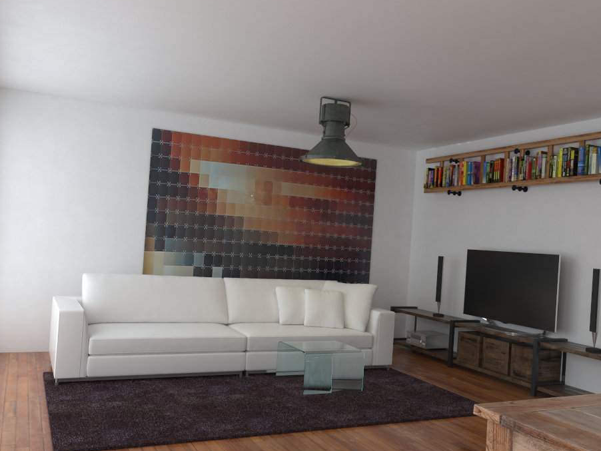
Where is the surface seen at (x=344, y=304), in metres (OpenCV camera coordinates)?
(0.45, 0.80, 5.91)

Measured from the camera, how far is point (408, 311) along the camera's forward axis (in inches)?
276

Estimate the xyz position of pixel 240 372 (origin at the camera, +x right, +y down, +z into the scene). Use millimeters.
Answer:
(-522, 1285, 5169)

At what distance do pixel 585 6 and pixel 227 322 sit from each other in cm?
401

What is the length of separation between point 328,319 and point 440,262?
169 cm

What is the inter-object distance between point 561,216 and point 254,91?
3.06 metres

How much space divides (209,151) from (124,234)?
127 cm

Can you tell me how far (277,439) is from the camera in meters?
3.67

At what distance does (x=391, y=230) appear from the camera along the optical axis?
7516 mm

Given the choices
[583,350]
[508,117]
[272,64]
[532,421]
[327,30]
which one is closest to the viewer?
[532,421]

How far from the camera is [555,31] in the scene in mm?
3290

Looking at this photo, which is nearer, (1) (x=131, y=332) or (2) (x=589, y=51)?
(2) (x=589, y=51)

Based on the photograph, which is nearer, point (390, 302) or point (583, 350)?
point (583, 350)

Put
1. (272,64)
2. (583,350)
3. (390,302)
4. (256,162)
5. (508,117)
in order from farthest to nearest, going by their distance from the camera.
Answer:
1. (390,302)
2. (256,162)
3. (508,117)
4. (583,350)
5. (272,64)

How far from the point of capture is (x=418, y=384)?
530 cm

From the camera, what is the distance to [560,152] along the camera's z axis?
211 inches

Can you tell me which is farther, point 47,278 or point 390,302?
point 390,302

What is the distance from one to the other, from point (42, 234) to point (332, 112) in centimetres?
306

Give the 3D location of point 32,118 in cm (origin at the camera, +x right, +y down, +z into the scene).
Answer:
(-258, -103, 577)

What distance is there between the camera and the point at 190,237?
6409mm

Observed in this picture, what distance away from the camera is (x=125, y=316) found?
526cm

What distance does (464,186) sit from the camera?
6.54 m

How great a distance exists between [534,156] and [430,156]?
5.55 feet
